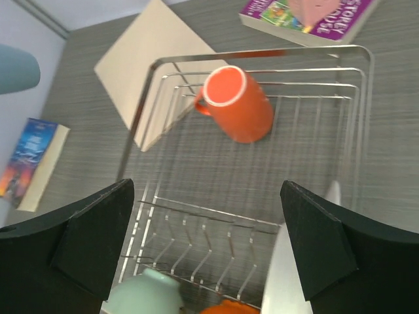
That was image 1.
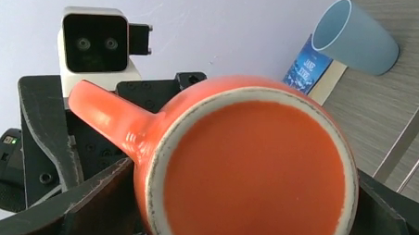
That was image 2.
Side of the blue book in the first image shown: left.
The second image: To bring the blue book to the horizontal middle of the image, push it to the left.
